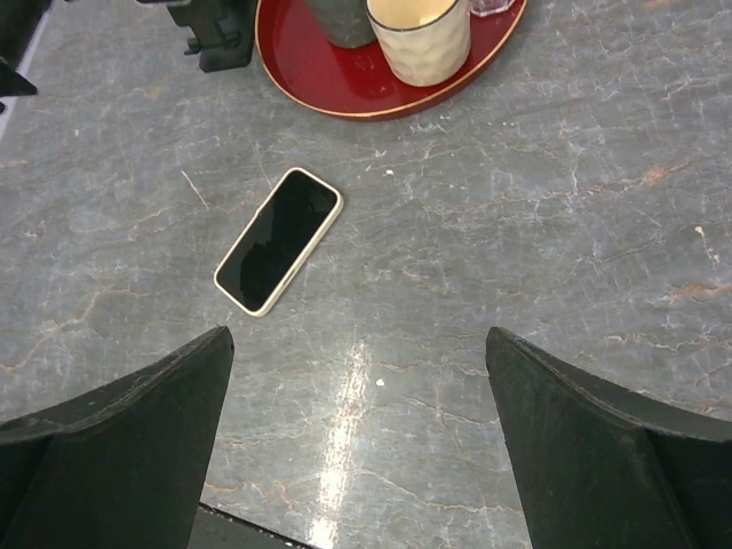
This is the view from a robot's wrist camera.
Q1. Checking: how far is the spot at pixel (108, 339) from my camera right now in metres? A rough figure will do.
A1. 0.50 meters

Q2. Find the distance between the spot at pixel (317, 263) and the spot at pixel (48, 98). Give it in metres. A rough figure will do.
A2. 0.51 meters

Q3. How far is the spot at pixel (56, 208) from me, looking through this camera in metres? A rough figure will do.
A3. 0.58 meters

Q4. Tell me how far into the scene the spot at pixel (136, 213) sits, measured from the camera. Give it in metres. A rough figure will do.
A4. 0.53 meters

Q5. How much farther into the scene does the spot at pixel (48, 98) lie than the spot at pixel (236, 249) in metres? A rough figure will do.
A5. 0.17 meters

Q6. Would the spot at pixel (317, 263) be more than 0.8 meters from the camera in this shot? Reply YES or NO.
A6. NO

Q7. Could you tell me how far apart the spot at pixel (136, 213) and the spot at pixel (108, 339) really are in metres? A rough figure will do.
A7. 0.15 meters

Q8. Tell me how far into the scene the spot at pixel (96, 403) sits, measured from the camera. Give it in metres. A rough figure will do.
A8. 0.09 meters

